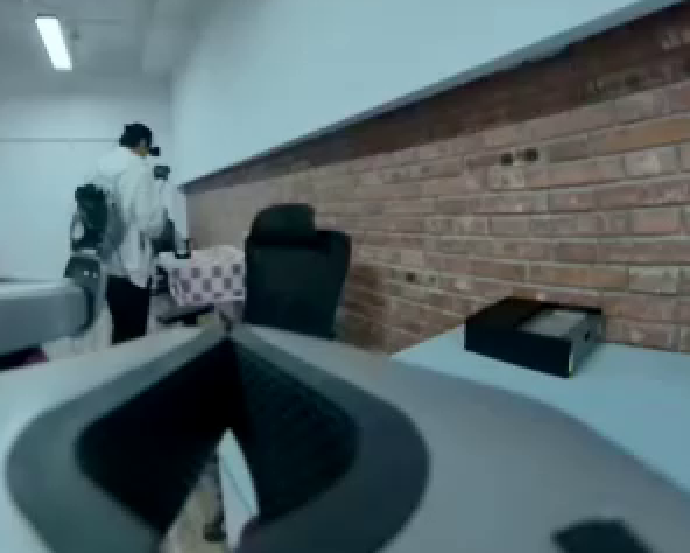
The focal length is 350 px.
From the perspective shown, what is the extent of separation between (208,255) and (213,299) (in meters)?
0.414

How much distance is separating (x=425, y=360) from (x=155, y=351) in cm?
80.7

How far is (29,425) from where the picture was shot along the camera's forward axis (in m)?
0.047

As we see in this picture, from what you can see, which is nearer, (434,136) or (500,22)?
(500,22)

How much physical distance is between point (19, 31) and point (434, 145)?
418.2 centimetres

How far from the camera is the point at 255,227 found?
54.96 inches

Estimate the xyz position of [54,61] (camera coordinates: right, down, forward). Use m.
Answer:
(-2.876, -2.020, 2.207)

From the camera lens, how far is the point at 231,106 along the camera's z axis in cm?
197.6

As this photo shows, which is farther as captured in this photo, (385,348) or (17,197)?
(17,197)

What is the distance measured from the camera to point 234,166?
89.54 inches

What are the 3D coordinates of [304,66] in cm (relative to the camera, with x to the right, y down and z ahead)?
(-13.0, -85.0, 125.8)

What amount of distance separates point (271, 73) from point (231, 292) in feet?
4.537

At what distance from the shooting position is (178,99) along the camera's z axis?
3178 mm

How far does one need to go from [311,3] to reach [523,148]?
0.982m

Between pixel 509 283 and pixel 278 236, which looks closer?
pixel 509 283

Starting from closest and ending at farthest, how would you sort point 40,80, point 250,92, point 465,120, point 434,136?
point 465,120 → point 434,136 → point 250,92 → point 40,80

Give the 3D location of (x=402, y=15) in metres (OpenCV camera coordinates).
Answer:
(0.212, -0.713, 0.834)

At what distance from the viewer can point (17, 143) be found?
2.658 metres

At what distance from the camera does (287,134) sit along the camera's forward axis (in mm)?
1476

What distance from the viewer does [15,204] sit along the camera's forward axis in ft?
9.305

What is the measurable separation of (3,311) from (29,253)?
4531mm

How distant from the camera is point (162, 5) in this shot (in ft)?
6.769

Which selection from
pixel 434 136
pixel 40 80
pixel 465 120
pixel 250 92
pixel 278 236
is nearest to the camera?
pixel 465 120
